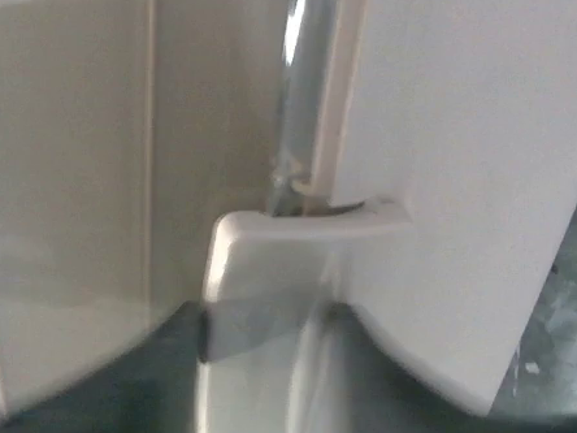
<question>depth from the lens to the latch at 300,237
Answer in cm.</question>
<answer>11.8 cm</answer>
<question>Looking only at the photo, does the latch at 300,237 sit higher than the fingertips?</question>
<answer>yes</answer>
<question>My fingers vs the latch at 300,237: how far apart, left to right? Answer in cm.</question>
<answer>right by 0.8 cm</answer>
